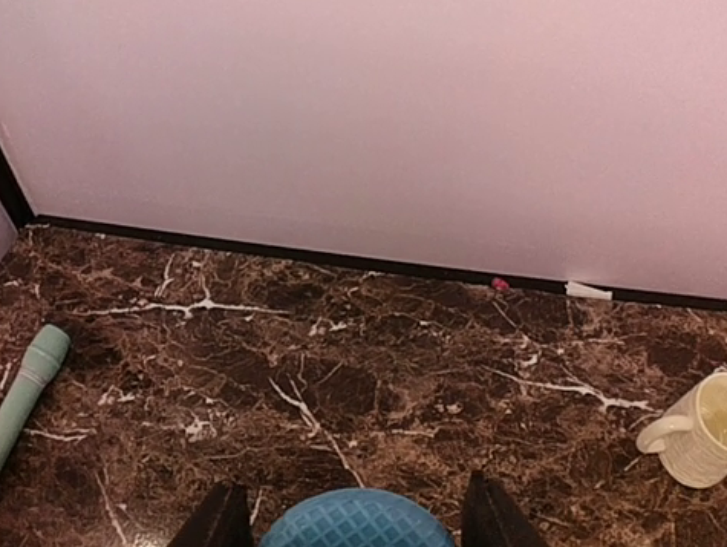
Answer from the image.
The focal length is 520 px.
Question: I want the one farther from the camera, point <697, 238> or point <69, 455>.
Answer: point <697, 238>

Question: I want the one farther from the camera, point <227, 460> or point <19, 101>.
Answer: point <19, 101>

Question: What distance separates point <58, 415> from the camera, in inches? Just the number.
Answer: 19.8

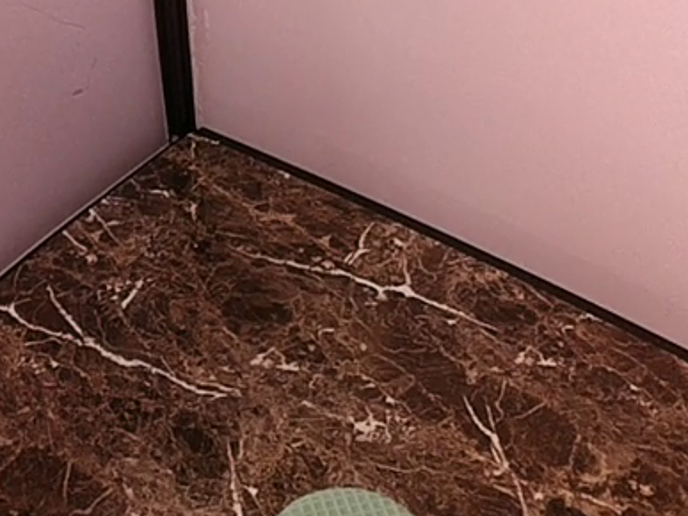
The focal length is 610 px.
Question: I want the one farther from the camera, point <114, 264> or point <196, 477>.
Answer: point <114, 264>

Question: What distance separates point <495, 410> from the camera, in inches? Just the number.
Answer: 20.9

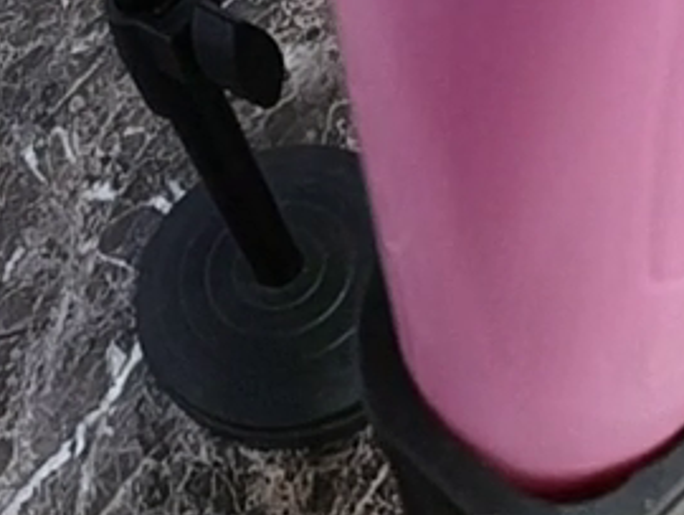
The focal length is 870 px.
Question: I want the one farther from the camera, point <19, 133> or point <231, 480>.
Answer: point <19, 133>

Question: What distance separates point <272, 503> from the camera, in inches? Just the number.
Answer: 10.8

